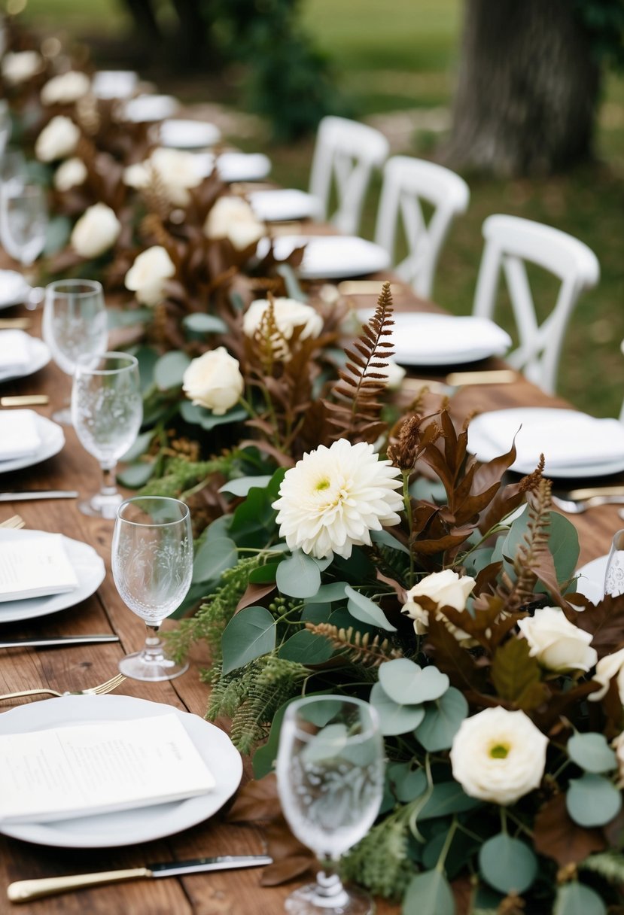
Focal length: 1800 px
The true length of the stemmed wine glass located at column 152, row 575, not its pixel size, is 0.2 m.
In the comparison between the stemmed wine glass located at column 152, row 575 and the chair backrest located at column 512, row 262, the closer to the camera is the stemmed wine glass.
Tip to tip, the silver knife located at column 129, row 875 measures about 0.2 m.
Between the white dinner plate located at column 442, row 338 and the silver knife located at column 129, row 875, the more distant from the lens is the white dinner plate.
